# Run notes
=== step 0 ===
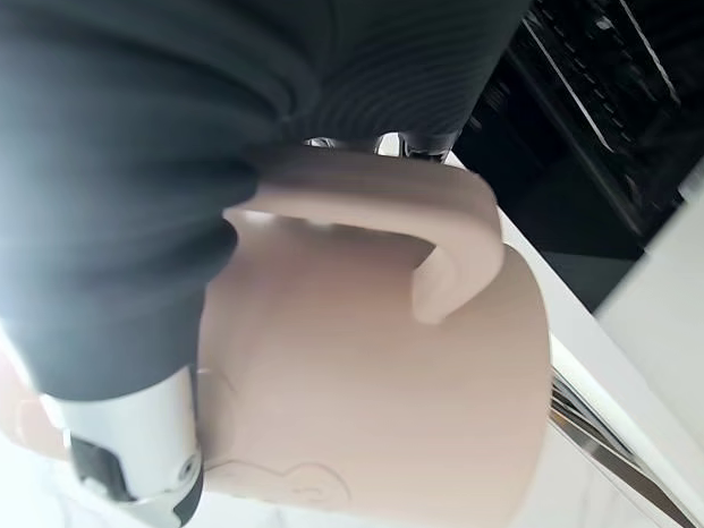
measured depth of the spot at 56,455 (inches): 4
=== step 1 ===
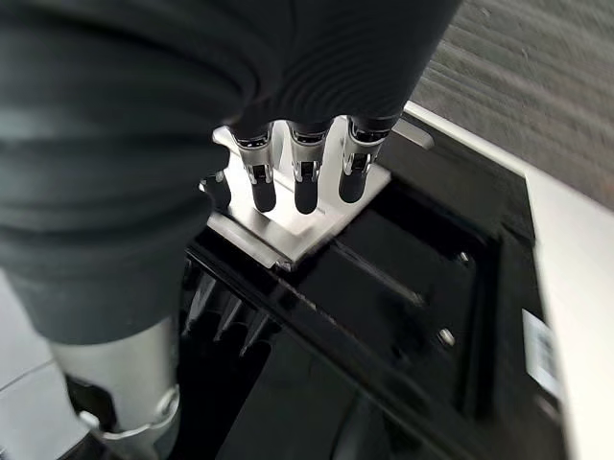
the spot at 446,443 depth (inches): 5
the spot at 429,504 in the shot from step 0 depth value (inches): 4
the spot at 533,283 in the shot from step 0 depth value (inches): 4
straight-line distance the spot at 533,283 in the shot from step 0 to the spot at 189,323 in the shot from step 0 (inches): 4
